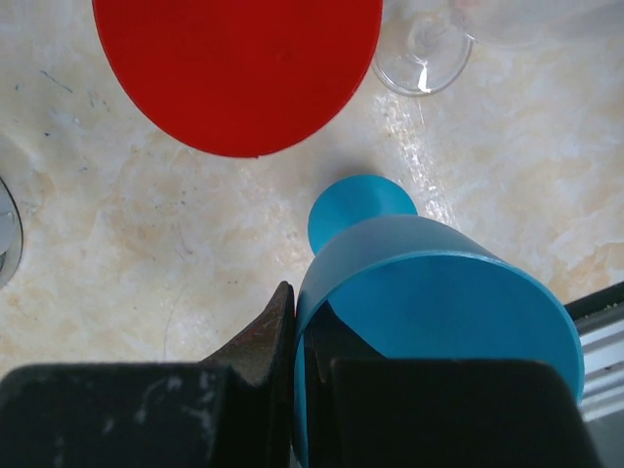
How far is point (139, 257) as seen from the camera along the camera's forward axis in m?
0.309

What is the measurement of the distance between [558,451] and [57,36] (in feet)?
1.108

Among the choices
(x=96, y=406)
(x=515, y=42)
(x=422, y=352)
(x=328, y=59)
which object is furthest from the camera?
(x=515, y=42)

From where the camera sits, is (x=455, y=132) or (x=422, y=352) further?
(x=455, y=132)

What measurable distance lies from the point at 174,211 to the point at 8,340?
20.1 centimetres

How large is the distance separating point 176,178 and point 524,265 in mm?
283

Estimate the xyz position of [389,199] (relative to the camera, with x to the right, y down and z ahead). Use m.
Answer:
(0.052, -0.023, 0.256)

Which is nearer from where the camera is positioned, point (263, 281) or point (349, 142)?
point (349, 142)

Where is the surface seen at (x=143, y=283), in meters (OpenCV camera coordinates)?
(-0.140, 0.041, 0.316)

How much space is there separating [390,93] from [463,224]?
0.114 metres

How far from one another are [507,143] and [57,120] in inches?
12.96

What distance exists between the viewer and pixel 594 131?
274mm

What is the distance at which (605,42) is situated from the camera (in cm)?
25.7

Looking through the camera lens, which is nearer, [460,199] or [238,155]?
[238,155]

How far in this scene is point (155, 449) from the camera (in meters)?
0.029

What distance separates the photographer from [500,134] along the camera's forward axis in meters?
0.276

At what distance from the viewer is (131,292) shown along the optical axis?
0.319 meters

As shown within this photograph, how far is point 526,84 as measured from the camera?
0.265 m

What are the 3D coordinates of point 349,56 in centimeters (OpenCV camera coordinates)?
(1.1, -5.1, 11.0)

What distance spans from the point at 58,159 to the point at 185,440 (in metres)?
0.322

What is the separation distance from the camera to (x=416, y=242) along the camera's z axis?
0.348ft

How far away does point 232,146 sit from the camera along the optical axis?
4.64 inches

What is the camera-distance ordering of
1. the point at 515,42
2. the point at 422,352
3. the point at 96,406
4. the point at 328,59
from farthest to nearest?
1. the point at 515,42
2. the point at 422,352
3. the point at 328,59
4. the point at 96,406
